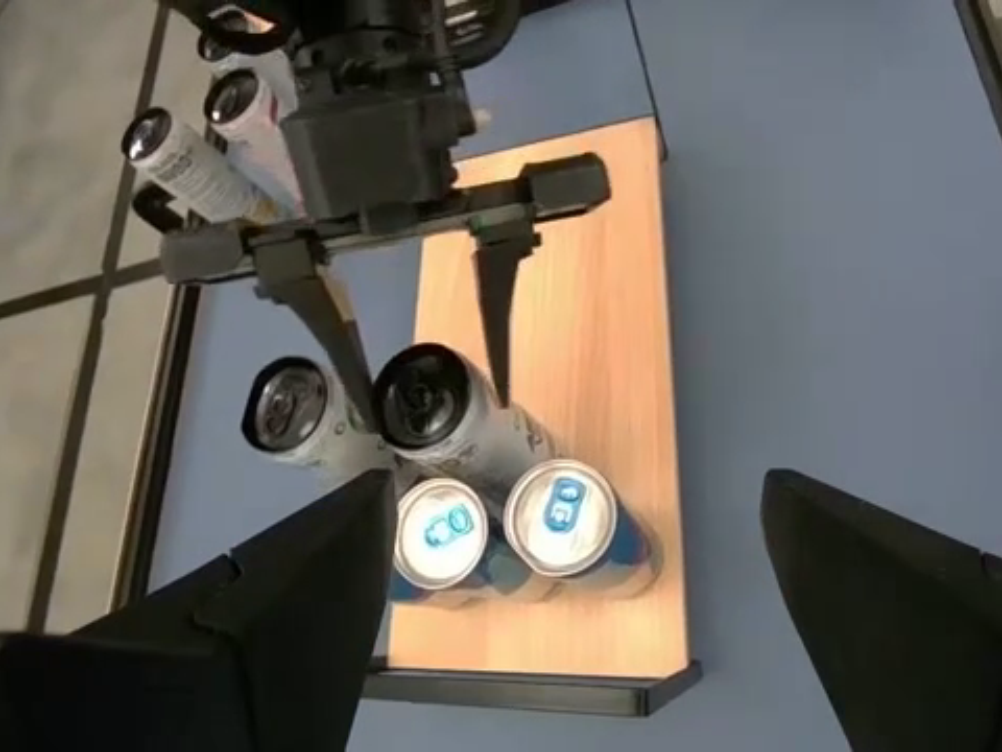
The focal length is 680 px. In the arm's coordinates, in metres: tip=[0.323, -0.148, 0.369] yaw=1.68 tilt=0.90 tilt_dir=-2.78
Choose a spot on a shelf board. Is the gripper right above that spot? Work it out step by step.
Shelf board: pixel (598, 314)
Where the gripper would land: (715, 686)
Offset right in the image: about -0.041 m
Offset up in the image: about 0.230 m
Image right, in the arm's axes = (cos(yaw), sin(yaw)) = (cos(1.68), sin(1.68)) = (-0.109, 0.994)
Image up, in the arm's axes = (-sin(yaw), cos(yaw)) = (-0.994, -0.109)
Move = offset right * image right + offset up * image up = -0.041 * (-0.109, 0.994) + 0.230 * (-0.994, -0.109) = (-0.224, -0.066) m
Target = tip + move = (0.323, -0.148) + (-0.224, -0.066) = (0.099, -0.214) m
Length of the move = sqrt((-0.224)^2 + (-0.066)^2) = 0.234 m
Lined up (within 0.02 m)? 0.234 >= 0.02, so no
